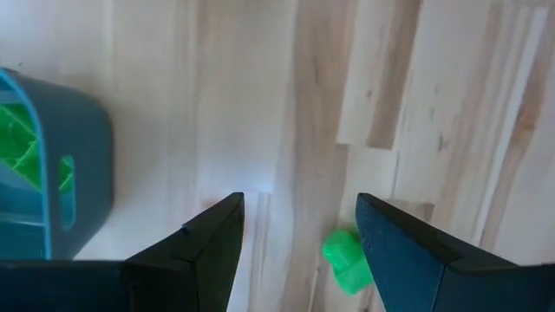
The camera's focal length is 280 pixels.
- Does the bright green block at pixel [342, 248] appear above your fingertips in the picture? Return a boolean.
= False
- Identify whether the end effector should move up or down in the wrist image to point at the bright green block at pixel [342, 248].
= down
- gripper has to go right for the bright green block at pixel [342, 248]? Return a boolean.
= True
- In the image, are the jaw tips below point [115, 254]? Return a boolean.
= False
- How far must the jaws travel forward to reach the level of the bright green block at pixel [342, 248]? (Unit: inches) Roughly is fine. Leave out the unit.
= 3
